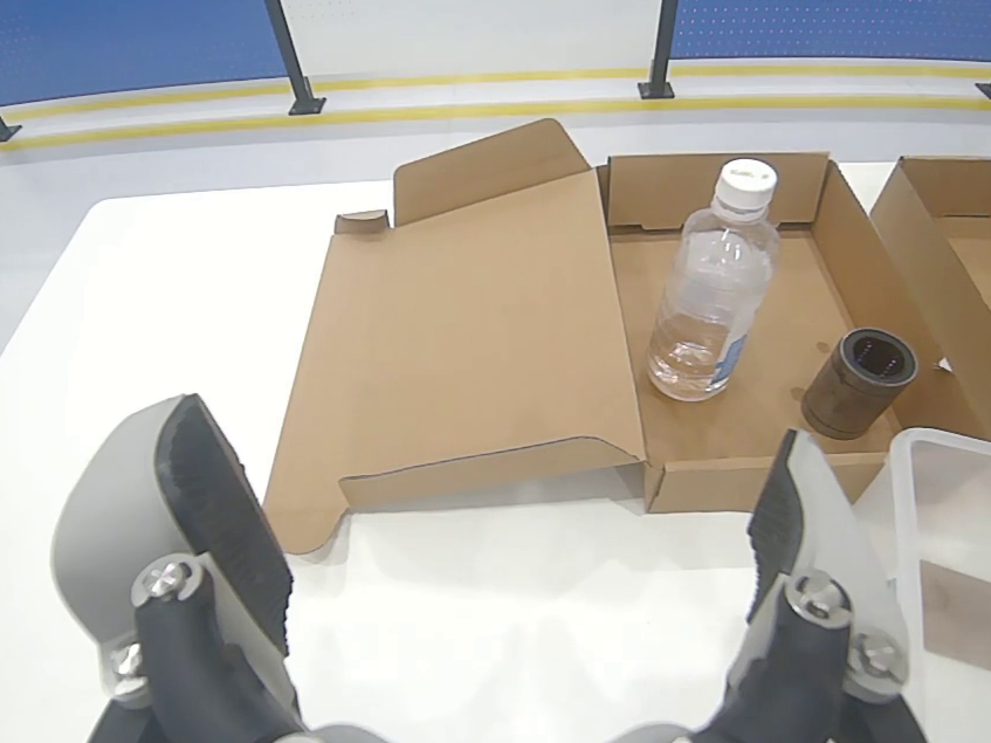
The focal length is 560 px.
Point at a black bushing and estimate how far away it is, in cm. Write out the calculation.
Location: (862, 383)
Opposite edges: (828, 358), (886, 410)
Apparent span = sqrt((886 - 828)^2 + (410 - 358)^2) = 78 px
Real span ≈ 5.1 cm
Depth = focal length * real span / apparent span = 560 * 5.1 / 78 = 36.6 cm
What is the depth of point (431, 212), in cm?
54.7
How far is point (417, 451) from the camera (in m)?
0.397
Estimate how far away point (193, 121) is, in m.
2.286
